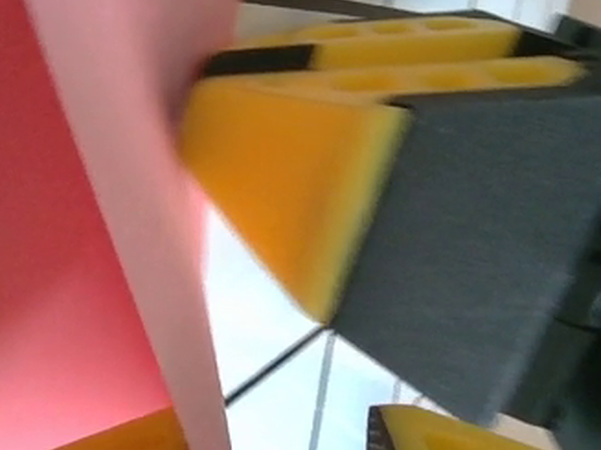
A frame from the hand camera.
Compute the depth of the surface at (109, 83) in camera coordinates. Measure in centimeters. approximately 11.5 cm
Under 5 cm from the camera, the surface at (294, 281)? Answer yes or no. no
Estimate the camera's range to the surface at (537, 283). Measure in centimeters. approximately 11.0 cm
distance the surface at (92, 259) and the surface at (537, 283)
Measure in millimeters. approximately 72 mm
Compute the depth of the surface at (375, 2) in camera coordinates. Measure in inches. approximately 8.1 in
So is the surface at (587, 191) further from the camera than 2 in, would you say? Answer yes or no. yes
